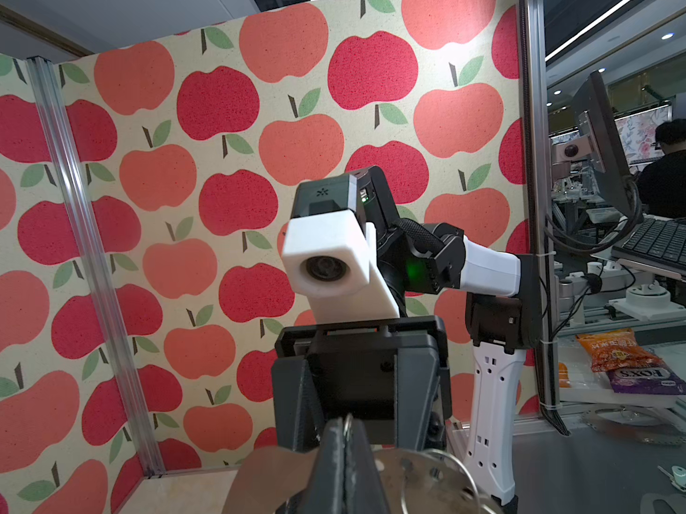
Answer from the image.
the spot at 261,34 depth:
66 centimetres
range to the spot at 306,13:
65 centimetres
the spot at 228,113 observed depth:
69 centimetres
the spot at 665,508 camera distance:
53 centimetres
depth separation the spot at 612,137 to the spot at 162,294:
29 centimetres
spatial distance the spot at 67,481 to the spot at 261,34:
95 centimetres
